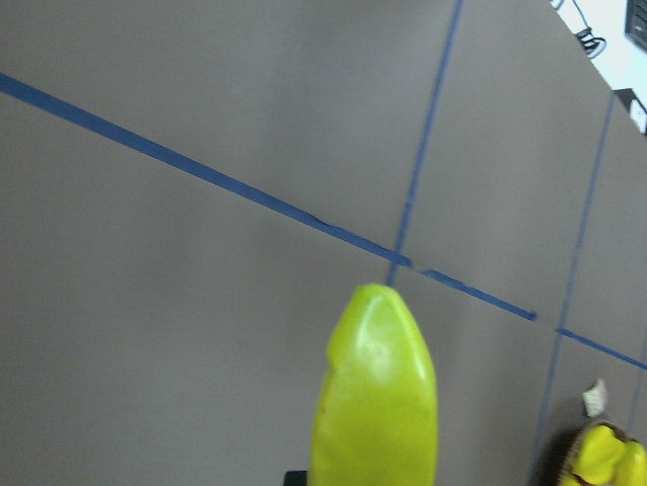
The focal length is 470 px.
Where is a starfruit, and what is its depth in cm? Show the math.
Location: (376, 420)
Edges: (322, 385), (435, 385)
Apparent size = 435 − 322 = 113 px
True size ≈ 3.5 cm
Distance = focal length × true size / apparent size = 470 × 3.5 / 113 = 14.6 cm
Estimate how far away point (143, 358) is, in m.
0.33
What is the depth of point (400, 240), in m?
0.48
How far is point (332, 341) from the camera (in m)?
0.15
